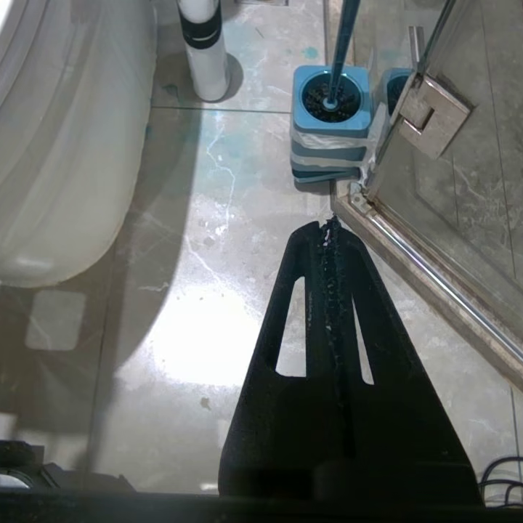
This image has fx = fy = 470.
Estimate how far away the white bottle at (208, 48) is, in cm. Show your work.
Real size ≈ 5.5 cm
Endpoints: (186, 51), (225, 46)
Size in pixels = √((225 - 186)² + (51 - 46)²) = 39 px
Distance = focal length × real size / size in pixels = 470 × 5.5 / 39 = 66.3 cm
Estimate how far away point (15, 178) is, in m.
0.302
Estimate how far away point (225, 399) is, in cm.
63.4
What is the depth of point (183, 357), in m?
0.654
